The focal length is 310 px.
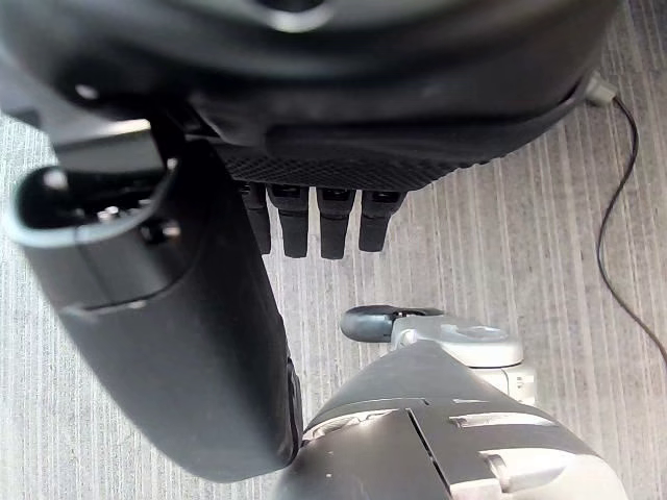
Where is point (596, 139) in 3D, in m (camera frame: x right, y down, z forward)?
(0.465, -0.215, 0.550)

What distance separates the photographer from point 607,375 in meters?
0.528

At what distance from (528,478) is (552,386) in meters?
0.593

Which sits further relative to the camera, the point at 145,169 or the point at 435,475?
the point at 435,475

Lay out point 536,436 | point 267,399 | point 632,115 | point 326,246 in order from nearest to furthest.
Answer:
point 267,399 < point 536,436 < point 326,246 < point 632,115

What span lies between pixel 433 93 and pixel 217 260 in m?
0.044

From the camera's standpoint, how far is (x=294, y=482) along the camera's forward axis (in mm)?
72

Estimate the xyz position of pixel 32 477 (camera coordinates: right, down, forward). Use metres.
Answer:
(-0.620, 0.448, 0.631)

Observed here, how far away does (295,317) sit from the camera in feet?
1.999

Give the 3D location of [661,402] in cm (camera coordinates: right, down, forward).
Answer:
(54.6, 23.5, 50.8)

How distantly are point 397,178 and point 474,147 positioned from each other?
0.023m

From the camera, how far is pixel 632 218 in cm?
53.1

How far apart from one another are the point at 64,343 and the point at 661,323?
42.82 inches

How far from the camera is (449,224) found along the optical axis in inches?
22.89

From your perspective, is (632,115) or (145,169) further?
(632,115)

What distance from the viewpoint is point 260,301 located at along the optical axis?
59mm

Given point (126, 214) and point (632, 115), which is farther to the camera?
point (632, 115)

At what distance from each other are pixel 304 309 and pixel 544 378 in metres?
0.440

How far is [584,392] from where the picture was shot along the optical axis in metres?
0.533

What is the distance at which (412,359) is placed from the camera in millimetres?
188

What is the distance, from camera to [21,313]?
2.156 ft

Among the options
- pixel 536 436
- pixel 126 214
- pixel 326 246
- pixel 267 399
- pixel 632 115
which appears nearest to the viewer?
pixel 126 214

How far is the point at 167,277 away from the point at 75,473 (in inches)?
33.29
